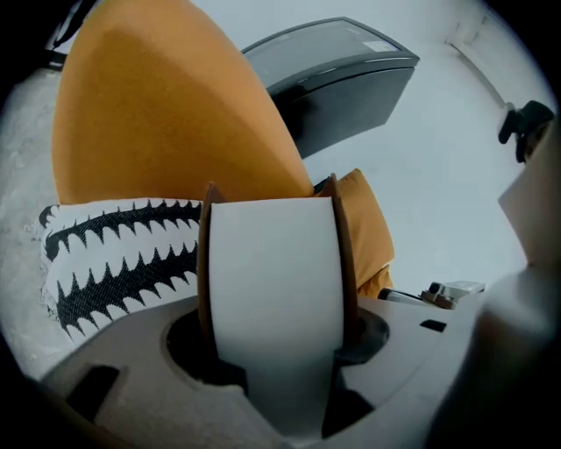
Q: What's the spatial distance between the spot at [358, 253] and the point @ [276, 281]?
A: 15.3 inches
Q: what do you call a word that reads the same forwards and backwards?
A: It's called a palindrome.
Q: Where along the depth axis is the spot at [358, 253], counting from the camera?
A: 14.5 inches
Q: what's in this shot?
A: A fisheye view past a pale gripper shows large orange-tan cushion-like shapes, a black and white patterned fabric item, and a dark grey boxy object against a light background.
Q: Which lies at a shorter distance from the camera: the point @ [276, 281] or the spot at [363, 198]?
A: the point @ [276, 281]
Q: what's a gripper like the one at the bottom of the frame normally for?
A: It's for grasping and holding objects so they can be picked up and moved.
